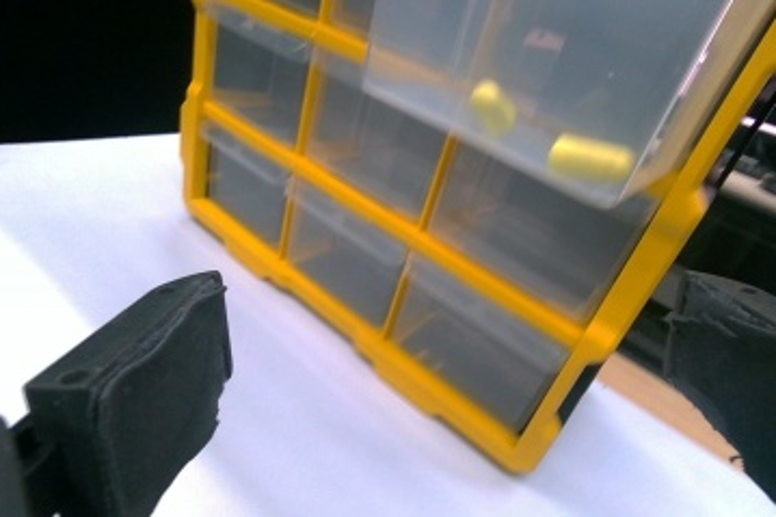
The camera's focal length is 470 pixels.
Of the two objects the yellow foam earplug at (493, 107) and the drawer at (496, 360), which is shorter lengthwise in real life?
The yellow foam earplug
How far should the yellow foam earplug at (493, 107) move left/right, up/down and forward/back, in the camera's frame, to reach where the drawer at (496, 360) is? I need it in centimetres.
2.7 cm right, 11.8 cm down, 13.9 cm forward
